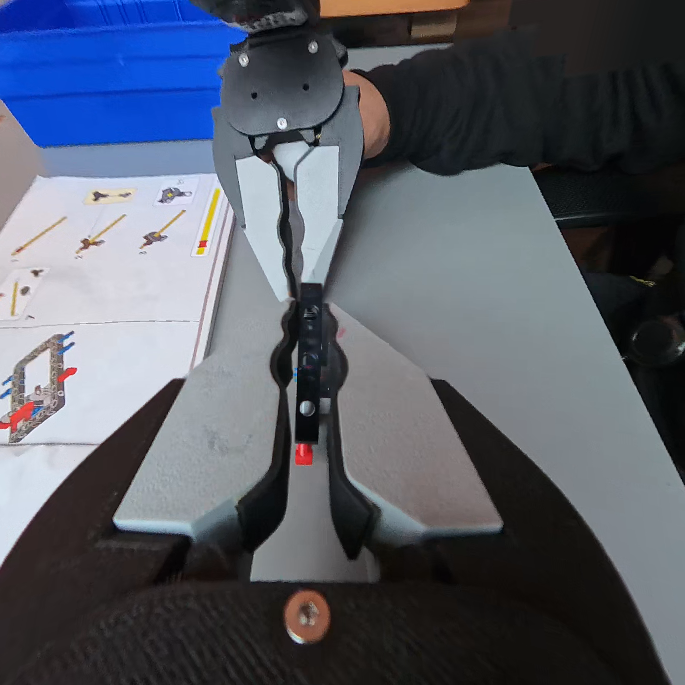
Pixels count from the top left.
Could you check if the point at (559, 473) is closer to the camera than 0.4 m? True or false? True.
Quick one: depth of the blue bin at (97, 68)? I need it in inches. Approx. 13.3 in.
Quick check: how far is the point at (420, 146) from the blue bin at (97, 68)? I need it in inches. Approx. 11.7 in.
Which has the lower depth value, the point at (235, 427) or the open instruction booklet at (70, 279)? The point at (235, 427).
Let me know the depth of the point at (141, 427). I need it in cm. Approx. 7.9 cm.
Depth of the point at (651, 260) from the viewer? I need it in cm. Approx. 47.6 cm.
